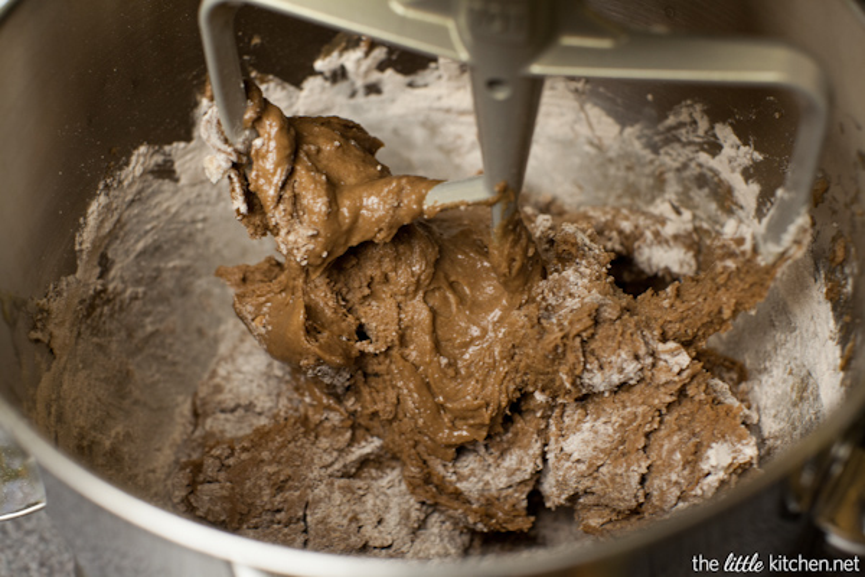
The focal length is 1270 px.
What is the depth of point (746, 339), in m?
0.339
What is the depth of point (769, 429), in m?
0.322
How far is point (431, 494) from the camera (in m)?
0.327
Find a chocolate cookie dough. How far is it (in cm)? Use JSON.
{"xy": [466, 355], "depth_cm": 31.2}
